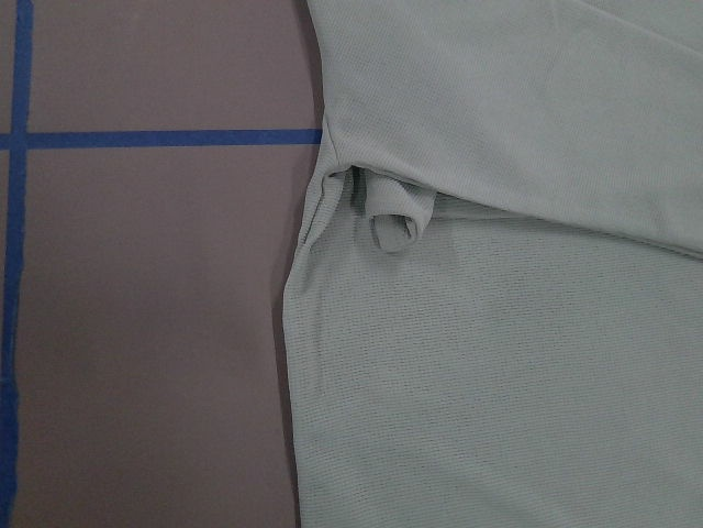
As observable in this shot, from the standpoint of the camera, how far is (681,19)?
0.370 m

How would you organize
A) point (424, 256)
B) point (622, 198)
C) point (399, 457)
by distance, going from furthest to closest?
1. point (622, 198)
2. point (424, 256)
3. point (399, 457)

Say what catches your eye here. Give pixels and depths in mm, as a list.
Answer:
- folded-over cuff (392, 220): 308 mm

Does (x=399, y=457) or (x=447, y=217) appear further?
(x=447, y=217)

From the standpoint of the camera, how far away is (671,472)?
31.0 cm

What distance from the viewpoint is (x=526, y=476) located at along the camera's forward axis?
0.299 meters

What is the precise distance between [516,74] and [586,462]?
0.821ft

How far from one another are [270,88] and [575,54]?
0.688 feet

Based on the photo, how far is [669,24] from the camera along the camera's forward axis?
367 millimetres

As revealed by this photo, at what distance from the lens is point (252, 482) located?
28.1cm

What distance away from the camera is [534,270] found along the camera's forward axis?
32.1 centimetres

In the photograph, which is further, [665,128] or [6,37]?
[665,128]

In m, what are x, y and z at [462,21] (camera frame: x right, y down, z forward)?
(0.075, -0.167, 0.347)

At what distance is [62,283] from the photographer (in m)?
0.286

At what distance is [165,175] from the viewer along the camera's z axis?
0.303 meters

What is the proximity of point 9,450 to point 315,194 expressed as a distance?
0.705ft

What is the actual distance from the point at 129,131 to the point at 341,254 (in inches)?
5.76

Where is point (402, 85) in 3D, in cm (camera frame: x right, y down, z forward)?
(3.3, -11.8, 33.3)
